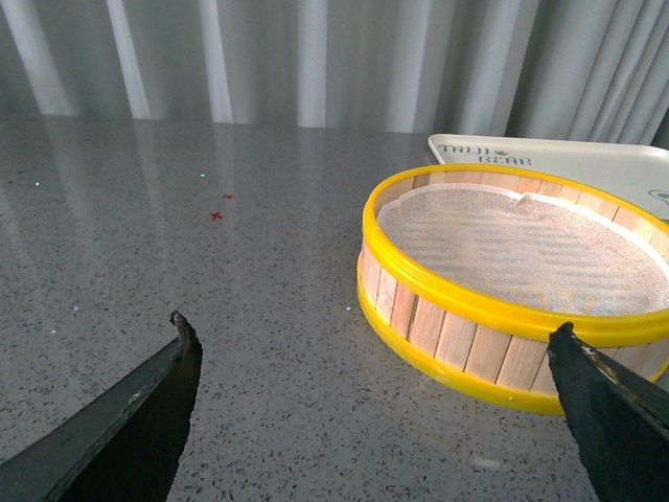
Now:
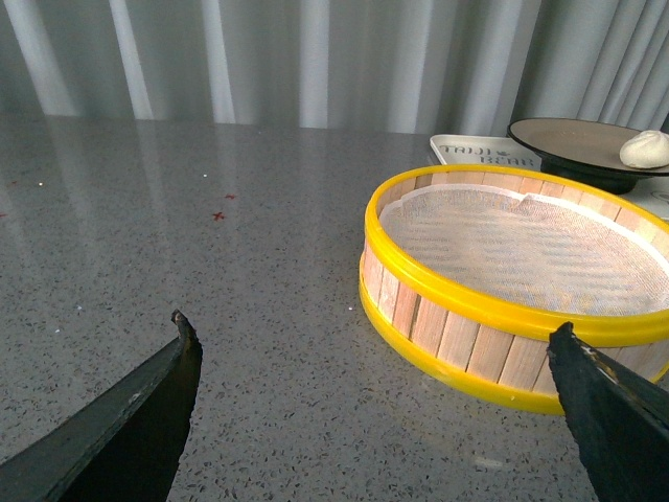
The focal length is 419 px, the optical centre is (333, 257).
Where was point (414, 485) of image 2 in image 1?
[412, 486]
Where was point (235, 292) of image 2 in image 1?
[233, 292]
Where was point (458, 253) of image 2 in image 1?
[456, 253]
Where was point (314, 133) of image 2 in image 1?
[312, 132]
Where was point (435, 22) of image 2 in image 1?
[433, 21]
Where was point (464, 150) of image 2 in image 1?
[462, 149]
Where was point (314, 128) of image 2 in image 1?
[312, 127]
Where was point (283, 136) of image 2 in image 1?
[281, 136]
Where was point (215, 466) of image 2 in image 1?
[212, 468]
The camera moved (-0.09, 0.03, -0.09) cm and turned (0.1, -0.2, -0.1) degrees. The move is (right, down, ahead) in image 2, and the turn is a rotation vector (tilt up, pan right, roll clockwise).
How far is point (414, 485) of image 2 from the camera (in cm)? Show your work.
In image 1: (412, 486)
Lens distortion: small
Corrected for the turn = (412, 486) rotated by (-0.1, 0.2, 0.1) degrees = (413, 487)
Shift in y = 487 - 485 = 2 px, too small to triangulate
Depth ≈ 19.4 cm
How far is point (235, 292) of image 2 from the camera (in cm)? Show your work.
In image 1: (233, 292)
Lens distortion: small
Corrected for the turn = (233, 292) rotated by (-0.1, 0.2, 0.1) degrees = (234, 293)
Shift in x = 234 - 235 = -1 px, too small to triangulate
Depth ≈ 31.4 cm
